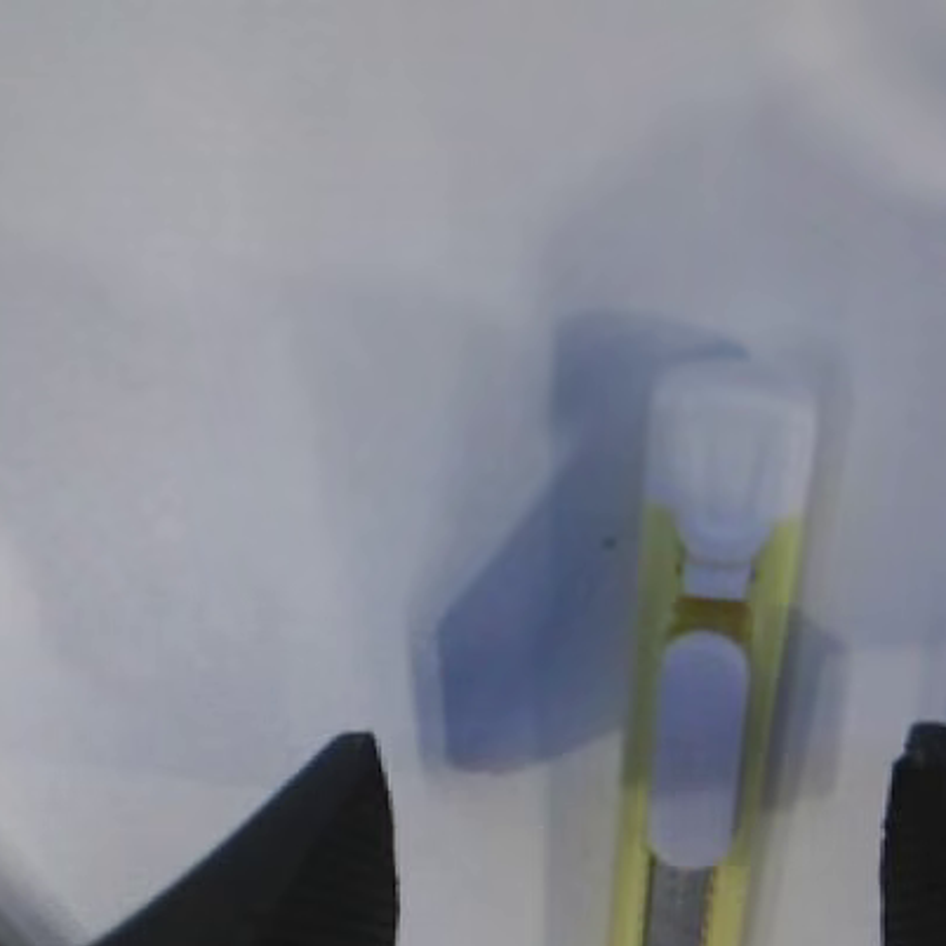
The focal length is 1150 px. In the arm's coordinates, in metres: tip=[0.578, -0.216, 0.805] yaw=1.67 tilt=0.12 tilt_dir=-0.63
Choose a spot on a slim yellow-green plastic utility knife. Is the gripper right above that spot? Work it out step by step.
Slim yellow-green plastic utility knife: pixel (728, 424)
Going straight down, the gripper lands at: (631, 763)
Offset right in the image ≈ 0.009 m
Offset up in the image ≈ 0.038 m
Image right, in the arm's axes = (cos(yaw), sin(yaw)) = (cos(1.67), sin(1.67)) = (-0.099, 0.995)
Image up, in the arm's axes = (-sin(yaw), cos(yaw)) = (-0.995, -0.099)
Move = offset right · image right + offset up · image up = 0.009 · (-0.099, 0.995) + 0.038 · (-0.995, -0.099) = (-0.039, 0.005) m
Target = tip + move = (0.578, -0.216) + (-0.039, 0.005) = (0.539, -0.211) m
Length of the move = √((-0.039)² + 0.005²) = 0.039 m
Lined up (within 0.02 m)? 0.039 ≥ 0.02, so no
